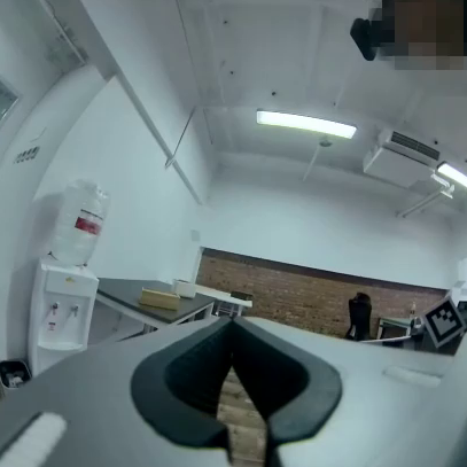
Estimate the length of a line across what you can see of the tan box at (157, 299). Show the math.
True size ≈ 22.6 cm
Edge pixels: (140, 296), (179, 303)
Size in pixels = √((179 − 140)² + (303 − 296)²) = 40 px
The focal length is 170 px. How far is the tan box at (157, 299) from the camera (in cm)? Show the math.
Distance from the camera = focal length × true size / size in pixels = 170 × 22.6 / 40 = 96.1 cm
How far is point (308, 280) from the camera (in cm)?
269.8
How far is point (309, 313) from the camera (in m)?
2.562
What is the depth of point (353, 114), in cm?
172.0
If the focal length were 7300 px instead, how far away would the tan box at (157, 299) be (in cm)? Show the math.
Distance from the camera = focal length × true size / size in pixels = 7300 × 22.6 / 40 = 4124.5 cm
